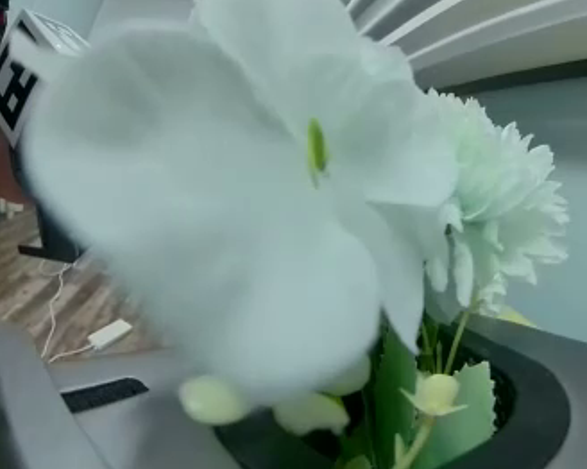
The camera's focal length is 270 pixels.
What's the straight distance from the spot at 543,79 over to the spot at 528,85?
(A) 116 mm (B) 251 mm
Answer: A
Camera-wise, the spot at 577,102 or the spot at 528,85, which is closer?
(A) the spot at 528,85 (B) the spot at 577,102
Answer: B
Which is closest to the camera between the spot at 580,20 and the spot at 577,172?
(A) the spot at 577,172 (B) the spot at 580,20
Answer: B
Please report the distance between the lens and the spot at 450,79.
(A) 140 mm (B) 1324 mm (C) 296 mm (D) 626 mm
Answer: B
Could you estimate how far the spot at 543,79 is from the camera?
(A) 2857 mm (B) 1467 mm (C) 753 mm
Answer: C
